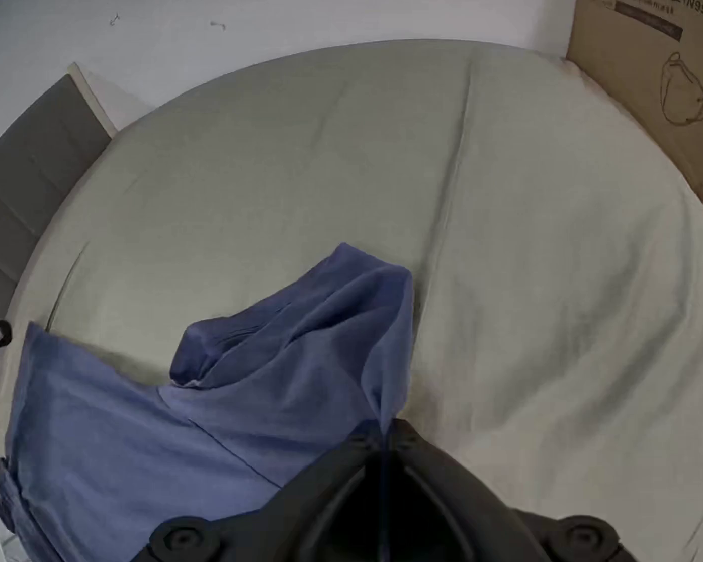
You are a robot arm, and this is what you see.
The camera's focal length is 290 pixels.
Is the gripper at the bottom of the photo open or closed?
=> Closed, or nearly so
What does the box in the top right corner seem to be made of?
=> Cardboard
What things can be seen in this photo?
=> A garment, a covered round surface, a box, a padded grey panel, a wall and a gripper
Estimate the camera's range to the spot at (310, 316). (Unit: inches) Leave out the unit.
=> 6.5
